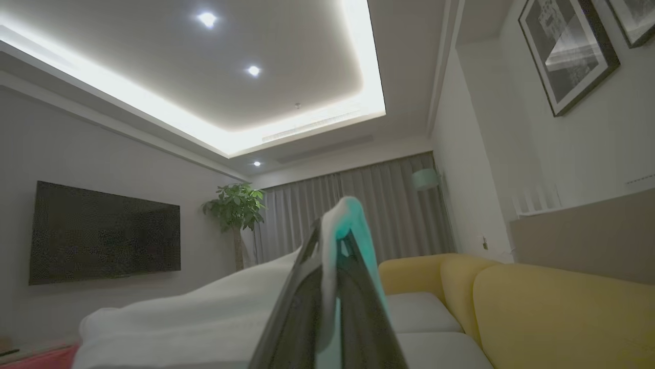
Input: Is point <51, 288> more remote from the camera than point <140, 106>? True or false?
Output: false
Input: Which is closest to the camera between point <422, 328> and point <201, 149>?
Output: point <422, 328>
Input: Estimate depth: point <488, 102>. (Unit: m) Number only.
Output: 1.60
Input: Between point <499, 197> and point <488, 102>, how far is it (m)? Number only.
Output: 0.62
Input: Find out if point <538, 17> is farther than 2.2 m from the camera
True or false?
Output: false
